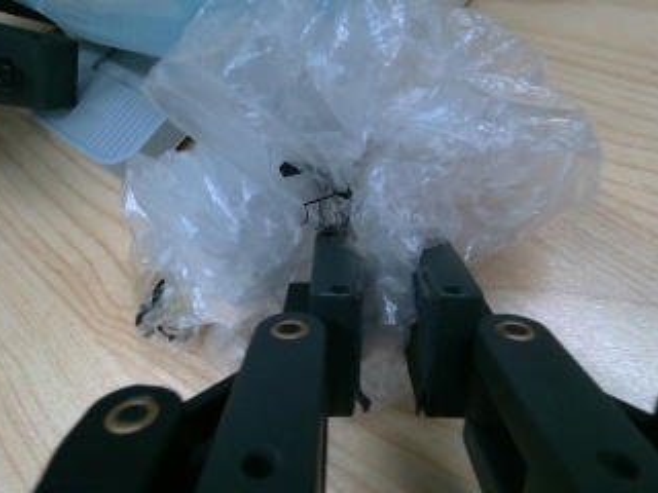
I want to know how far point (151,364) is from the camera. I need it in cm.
~11.1 centimetres
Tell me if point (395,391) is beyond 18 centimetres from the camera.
No
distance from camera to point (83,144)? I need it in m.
~0.149 metres
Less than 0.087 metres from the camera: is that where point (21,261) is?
No
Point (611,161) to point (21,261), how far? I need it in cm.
~18.1 centimetres
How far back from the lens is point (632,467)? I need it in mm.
~47 millimetres
